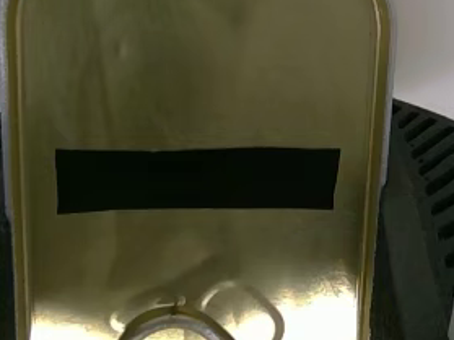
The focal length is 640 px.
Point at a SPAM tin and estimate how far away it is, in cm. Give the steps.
Location: (205, 59)
Edge pixels: (5, 184), (383, 184)
Size in the image = 383 - 5 = 378 px
Real size ~ 5.5 cm
Distance from the camera = focal length * real size / size in the image = 640 * 5.5 / 378 = 9.3 cm
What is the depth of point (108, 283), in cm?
9.4
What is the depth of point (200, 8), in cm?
9.1
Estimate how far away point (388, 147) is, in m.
0.10
